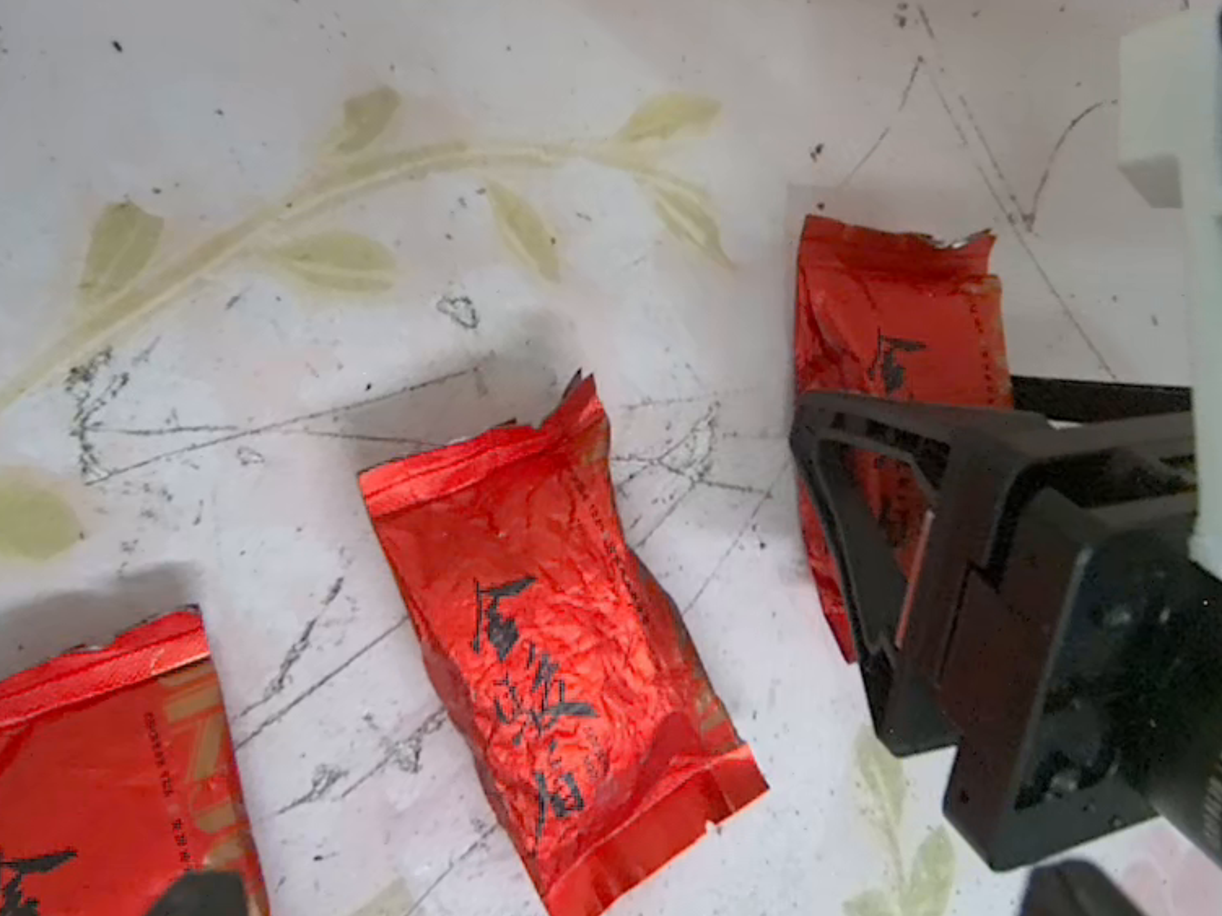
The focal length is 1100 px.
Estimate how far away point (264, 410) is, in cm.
23.0
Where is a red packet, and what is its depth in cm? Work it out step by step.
Location: (552, 636)
Edges: (473, 440), (657, 867)
Apparent size = √((657 − 473)² + (867 − 440)²) = 465 px
Real size ≈ 9.3 cm
Distance from the camera = focal length × real size ÷ apparent size = 1100 × 9.3 ÷ 465 = 22.0 cm
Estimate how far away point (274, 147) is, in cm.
23.5
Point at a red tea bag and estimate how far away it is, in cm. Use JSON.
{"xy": [900, 305], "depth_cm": 26.5}
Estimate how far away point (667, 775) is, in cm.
23.2
